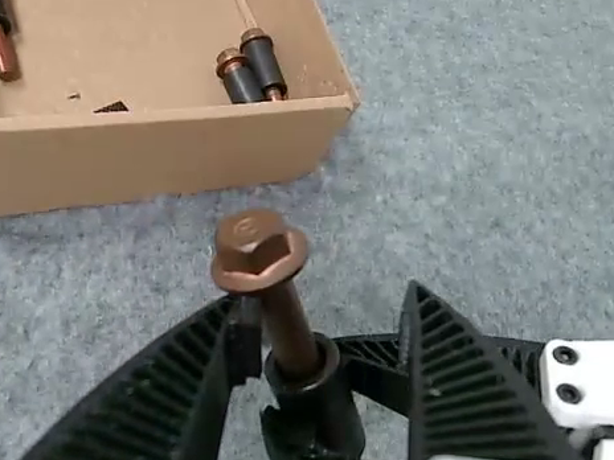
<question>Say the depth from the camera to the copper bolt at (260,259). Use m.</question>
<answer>0.126 m.</answer>
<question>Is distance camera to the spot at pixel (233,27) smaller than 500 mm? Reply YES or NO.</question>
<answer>YES.</answer>
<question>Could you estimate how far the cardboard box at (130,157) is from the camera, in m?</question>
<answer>0.250 m.</answer>
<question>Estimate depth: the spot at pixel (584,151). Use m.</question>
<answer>0.416 m.</answer>
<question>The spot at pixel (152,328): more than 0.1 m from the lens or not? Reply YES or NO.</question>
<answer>YES.</answer>
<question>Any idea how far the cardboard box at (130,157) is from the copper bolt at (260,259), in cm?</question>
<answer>14.4 cm.</answer>
